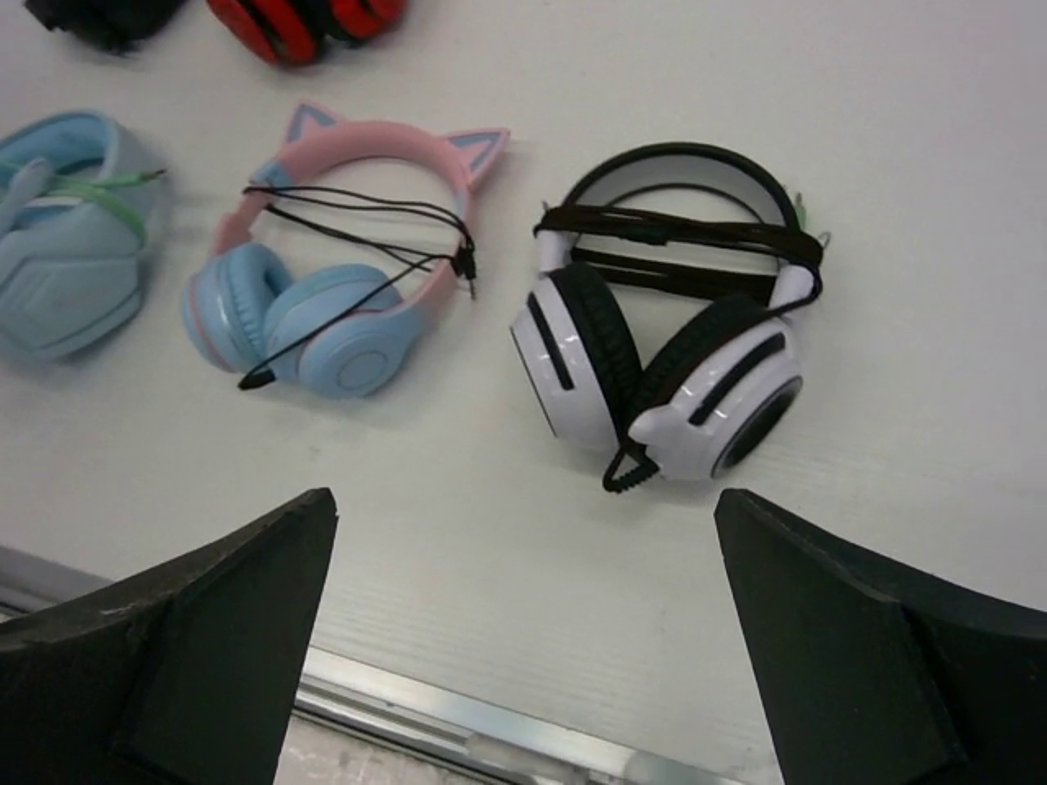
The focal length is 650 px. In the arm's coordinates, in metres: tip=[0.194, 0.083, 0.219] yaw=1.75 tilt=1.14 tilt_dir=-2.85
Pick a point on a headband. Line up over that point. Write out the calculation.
Headband: pixel (324, 139)
Spot straight below the gripper: (618, 549)
Offset right in the picture ≈ -0.193 m
Offset up in the picture ≈ 0.287 m
Picture right, in the arm's axes = (cos(yaw), sin(yaw)) = (cos(1.75), sin(1.75)) = (-0.178, 0.984)
Picture up, in the arm's axes = (-sin(yaw), cos(yaw)) = (-0.984, -0.178)
Move = offset right * picture right + offset up * picture up = -0.193 * (-0.178, 0.984) + 0.287 * (-0.984, -0.178) = (-0.248, -0.241) m
New position = tip + move = (0.194, 0.083) + (-0.248, -0.241) = (-0.054, -0.158) m
Distance to move = sqrt((-0.248)^2 + (-0.241)^2) = 0.346 m
Already lined up (within 0.02 m)? 0.346 >= 0.02, so no
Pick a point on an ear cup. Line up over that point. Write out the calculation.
Ear cup: pixel (591, 303)
Spot straight below the gripper: (618, 549)
Offset right in the picture ≈ 0.002 m
Offset up in the picture ≈ 0.109 m
Picture right, in the arm's axes = (cos(yaw), sin(yaw)) = (cos(1.75), sin(1.75)) = (-0.178, 0.984)
Picture up, in the arm's axes = (-sin(yaw), cos(yaw)) = (-0.984, -0.178)
Move = offset right * picture right + offset up * picture up = 0.002 * (-0.178, 0.984) + 0.109 * (-0.984, -0.178) = (-0.108, -0.017) m
New position = tip + move = (0.194, 0.083) + (-0.108, -0.017) = (0.086, 0.066) m
Distance to move = sqrt((-0.108)^2 + (-0.017)^2) = 0.109 m
Already lined up (within 0.02 m)? 0.109 >= 0.02, so no
